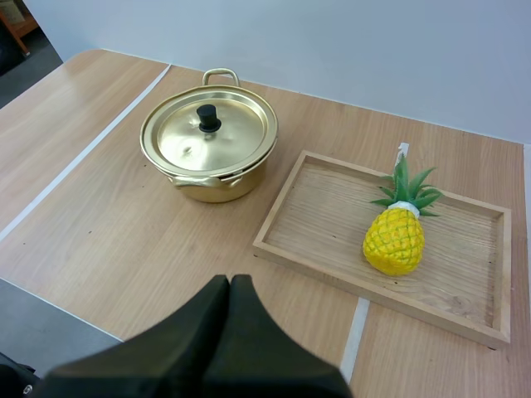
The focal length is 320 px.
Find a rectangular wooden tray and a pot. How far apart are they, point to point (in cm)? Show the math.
Rectangular wooden tray: at (319, 219), depth ≈ 39.4 cm
Pot: at (209, 137), depth ≈ 38.6 cm
Difference across the image ≈ 16.6 cm
Depth difference = 39.4 − 38.6 = 0.8 cm
Straight-line distance = √(difference across the image² + depth difference²) = √(16.6² + 0.8²) = 16.6 cm
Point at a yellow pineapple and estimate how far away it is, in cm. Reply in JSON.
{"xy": [393, 244], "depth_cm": 30.7}
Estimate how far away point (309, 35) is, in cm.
46.5
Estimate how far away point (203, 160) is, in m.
0.368
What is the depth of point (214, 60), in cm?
57.4
